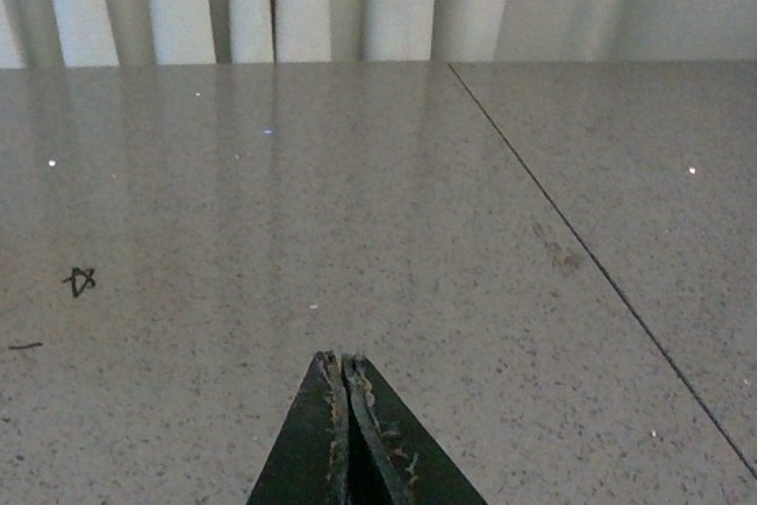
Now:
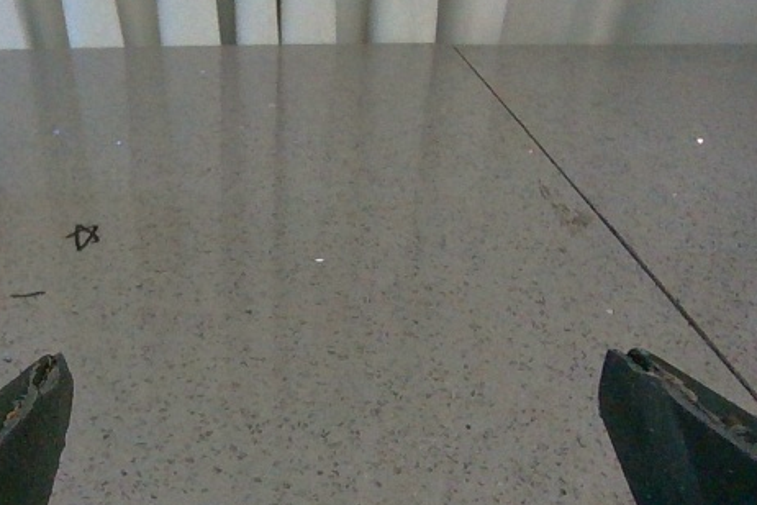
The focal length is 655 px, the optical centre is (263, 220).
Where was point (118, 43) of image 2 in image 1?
[113, 61]
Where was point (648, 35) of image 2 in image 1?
[642, 51]
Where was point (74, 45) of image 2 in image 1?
[69, 63]
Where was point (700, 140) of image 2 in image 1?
[692, 169]
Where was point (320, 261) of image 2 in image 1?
[314, 308]
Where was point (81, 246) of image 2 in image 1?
[77, 292]
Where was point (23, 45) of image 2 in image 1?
[18, 63]
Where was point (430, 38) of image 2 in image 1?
[425, 55]
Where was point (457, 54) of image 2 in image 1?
[452, 74]
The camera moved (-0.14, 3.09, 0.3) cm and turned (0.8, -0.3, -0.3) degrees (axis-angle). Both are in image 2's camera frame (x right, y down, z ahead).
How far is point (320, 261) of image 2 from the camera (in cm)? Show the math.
In image 1: (314, 308)
Lens distortion: small
Corrected for the turn = (314, 308) rotated by (-0.8, 0.3, 0.3) degrees = (317, 318)
Parallax in y = 318 - 261 = 57 px
Pixels from centre = 318 - 220 = 98 px
Depth = (focal length * move down - pixels from centre * move ahead) / parallax = (655 * 3.09 - 98 * 0.3) / 57 = (2023.95 - 29.4) / 57 = 1994.55 / 57 = 35.0 cm
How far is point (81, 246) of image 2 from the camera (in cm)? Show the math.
In image 1: (77, 292)
Lens distortion: small
Corrected for the turn = (77, 292) rotated by (-0.8, 0.3, 0.3) degrees = (80, 300)
Parallax in y = 300 - 246 = 54 px
Pixels from centre = 300 - 220 = 80 px
Depth = (focal length * move down - pixels from centre * move ahead) / parallax = (655 * 3.09 - 80 * 0.3) / 54 = (2023.95 - 24) / 54 = 1999.95 / 54 = 37.0 cm
